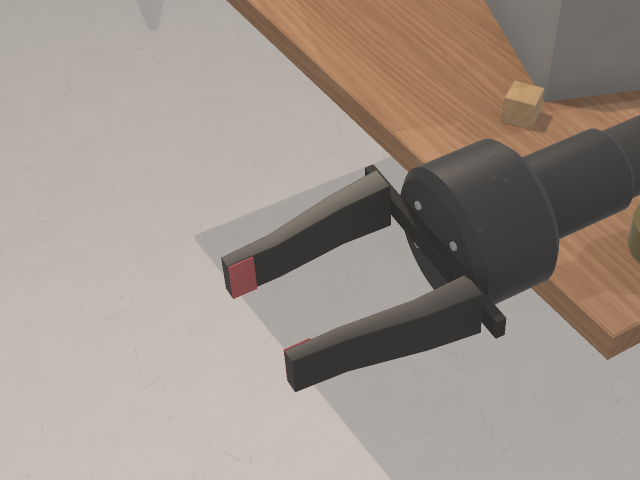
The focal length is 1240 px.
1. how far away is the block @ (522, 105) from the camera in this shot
Approximately 45.8 inches
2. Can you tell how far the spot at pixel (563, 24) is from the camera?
Approximately 45.4 inches
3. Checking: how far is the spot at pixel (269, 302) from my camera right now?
Approximately 73.8 inches
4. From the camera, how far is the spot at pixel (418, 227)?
Approximately 25.3 inches
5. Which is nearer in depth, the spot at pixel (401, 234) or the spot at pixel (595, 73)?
The spot at pixel (595, 73)
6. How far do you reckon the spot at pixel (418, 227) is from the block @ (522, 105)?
Approximately 21.8 inches
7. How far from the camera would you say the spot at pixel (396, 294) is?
Approximately 74.4 inches
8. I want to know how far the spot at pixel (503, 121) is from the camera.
Approximately 46.7 inches
